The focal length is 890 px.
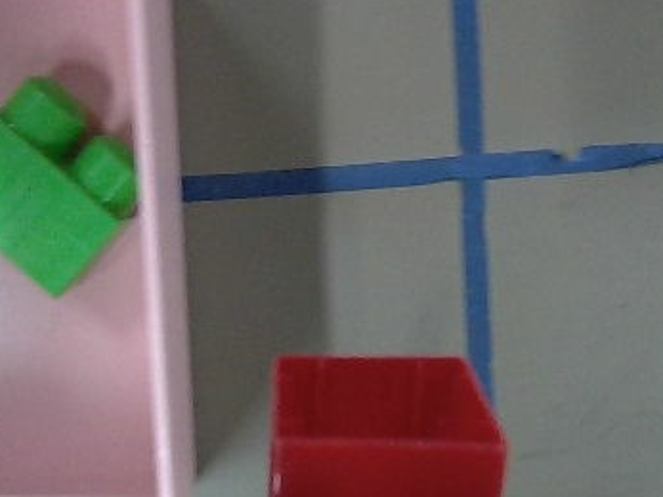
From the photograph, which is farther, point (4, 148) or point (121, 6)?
point (121, 6)

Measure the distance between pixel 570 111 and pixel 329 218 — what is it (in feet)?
0.329

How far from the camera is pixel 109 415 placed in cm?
35.7

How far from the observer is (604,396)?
361 mm

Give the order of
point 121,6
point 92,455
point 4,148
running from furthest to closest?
1. point 92,455
2. point 121,6
3. point 4,148

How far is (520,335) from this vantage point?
14.07 inches

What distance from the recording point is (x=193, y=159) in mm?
346

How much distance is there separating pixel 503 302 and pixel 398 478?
244 mm

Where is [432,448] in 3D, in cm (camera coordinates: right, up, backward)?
(1.4, -2.7, -11.8)

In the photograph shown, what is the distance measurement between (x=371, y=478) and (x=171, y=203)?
0.204 m

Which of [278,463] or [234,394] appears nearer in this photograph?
[278,463]

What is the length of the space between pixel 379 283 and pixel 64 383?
0.134 m

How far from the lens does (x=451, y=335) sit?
357mm

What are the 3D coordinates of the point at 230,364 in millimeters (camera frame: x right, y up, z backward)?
(-41, -47, -358)

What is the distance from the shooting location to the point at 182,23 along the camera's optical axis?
0.339 metres

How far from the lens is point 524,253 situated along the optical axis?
0.353 m

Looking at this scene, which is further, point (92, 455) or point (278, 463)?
point (92, 455)

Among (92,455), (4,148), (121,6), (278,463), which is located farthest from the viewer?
(92,455)

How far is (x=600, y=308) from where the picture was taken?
1.169ft

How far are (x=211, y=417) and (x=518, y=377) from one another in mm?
126

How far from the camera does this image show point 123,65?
339mm

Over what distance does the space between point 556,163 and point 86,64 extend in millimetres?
184

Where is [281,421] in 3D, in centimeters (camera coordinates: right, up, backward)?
(-0.7, -2.6, -13.1)
